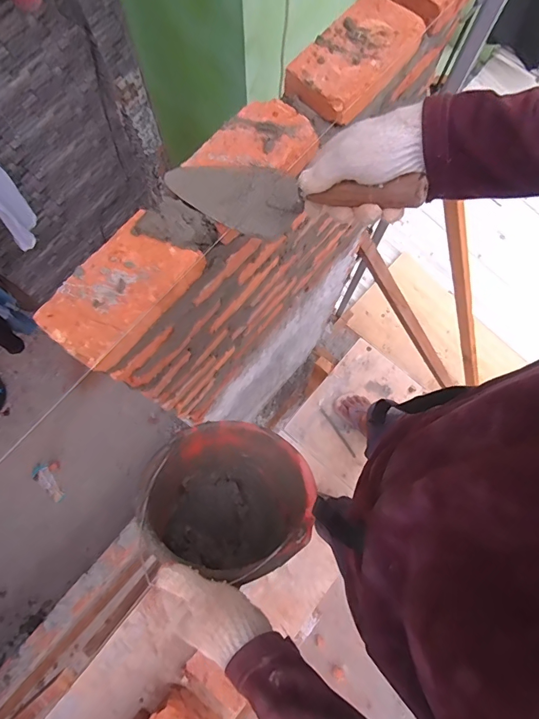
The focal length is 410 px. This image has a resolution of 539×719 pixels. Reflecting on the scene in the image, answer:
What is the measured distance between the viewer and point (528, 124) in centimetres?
30.9

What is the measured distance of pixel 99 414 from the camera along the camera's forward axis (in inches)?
96.61

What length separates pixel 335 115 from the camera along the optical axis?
561 millimetres

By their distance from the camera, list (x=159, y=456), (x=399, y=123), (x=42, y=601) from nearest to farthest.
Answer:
(x=399, y=123), (x=159, y=456), (x=42, y=601)

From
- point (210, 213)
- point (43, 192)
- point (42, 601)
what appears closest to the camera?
point (210, 213)

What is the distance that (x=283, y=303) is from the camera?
1.024 meters

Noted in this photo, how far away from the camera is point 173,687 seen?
111.4cm

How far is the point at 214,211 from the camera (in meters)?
0.494

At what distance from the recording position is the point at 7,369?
250.5 cm

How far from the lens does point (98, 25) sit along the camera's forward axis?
1.597 meters

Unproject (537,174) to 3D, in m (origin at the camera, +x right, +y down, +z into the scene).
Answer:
(0.216, -0.149, 0.331)

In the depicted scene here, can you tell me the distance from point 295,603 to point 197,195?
1.138 m

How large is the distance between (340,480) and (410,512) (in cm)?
102.3

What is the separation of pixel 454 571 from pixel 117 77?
223.2 centimetres

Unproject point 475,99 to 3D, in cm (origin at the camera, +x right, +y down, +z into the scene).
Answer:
(16.0, -20.2, 31.9)

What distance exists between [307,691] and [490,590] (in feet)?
0.850

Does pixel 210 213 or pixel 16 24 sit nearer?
pixel 210 213

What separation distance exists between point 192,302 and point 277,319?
0.523 metres

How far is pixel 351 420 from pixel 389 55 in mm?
969

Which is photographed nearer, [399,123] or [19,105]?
[399,123]

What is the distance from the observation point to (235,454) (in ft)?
2.190

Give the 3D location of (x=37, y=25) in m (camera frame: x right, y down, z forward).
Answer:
(-0.845, -1.217, 1.498)

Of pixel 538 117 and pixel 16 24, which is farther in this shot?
pixel 16 24
